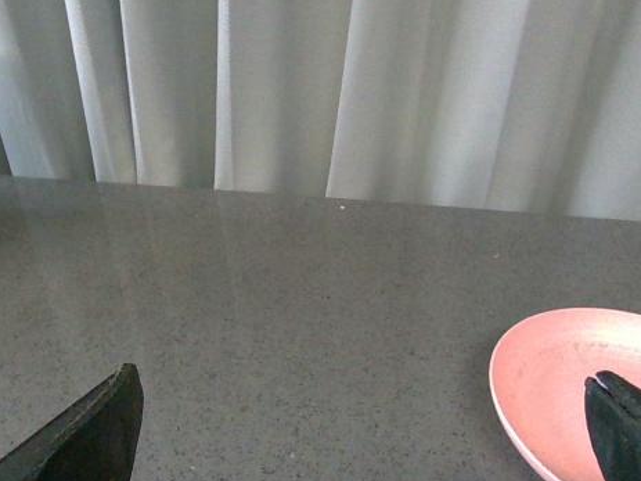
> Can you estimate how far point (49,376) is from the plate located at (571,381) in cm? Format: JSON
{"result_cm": 42.3}
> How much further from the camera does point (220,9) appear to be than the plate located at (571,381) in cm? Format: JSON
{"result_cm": 18.0}
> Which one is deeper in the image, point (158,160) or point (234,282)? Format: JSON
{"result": "point (158,160)"}
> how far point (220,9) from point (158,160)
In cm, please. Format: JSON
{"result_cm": 23.1}
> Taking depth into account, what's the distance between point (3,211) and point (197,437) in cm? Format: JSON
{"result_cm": 49.1}
